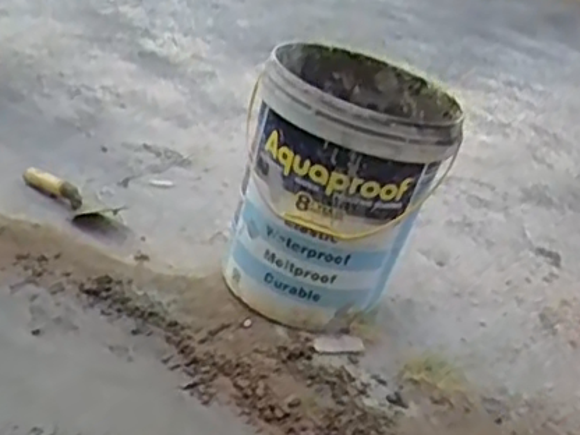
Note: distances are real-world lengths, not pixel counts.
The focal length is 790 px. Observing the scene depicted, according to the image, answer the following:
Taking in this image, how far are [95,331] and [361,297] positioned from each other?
1.325 ft

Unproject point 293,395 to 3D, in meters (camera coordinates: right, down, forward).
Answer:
(0.005, 0.247, 1.103)

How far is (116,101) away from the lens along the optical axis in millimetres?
1994

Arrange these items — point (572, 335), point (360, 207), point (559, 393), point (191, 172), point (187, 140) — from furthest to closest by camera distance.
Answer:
point (187, 140)
point (191, 172)
point (572, 335)
point (559, 393)
point (360, 207)

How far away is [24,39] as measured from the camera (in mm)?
2328

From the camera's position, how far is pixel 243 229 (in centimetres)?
123.0

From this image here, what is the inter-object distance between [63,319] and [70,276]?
10.0 cm

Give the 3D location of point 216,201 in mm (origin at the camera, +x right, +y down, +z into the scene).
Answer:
(-145, -32, 1585)

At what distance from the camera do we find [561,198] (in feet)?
6.442

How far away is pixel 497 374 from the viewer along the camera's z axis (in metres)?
1.248

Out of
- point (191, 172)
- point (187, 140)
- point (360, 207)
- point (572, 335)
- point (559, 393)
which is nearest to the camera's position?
point (360, 207)

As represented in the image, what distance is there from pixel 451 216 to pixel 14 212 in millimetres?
916

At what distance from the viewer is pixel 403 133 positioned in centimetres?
105.3

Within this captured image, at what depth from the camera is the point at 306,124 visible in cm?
109.6

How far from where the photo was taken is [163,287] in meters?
1.268

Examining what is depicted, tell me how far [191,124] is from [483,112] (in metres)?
1.003

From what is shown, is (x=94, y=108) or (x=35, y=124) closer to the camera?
(x=35, y=124)

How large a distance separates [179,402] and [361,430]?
0.808 feet

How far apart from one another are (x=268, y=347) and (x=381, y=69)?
0.501m

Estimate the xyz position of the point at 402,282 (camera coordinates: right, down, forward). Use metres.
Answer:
(0.204, 0.118, 1.433)

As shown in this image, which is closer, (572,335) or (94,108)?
(572,335)

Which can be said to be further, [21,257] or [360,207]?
[21,257]

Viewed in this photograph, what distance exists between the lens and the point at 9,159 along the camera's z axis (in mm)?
1547
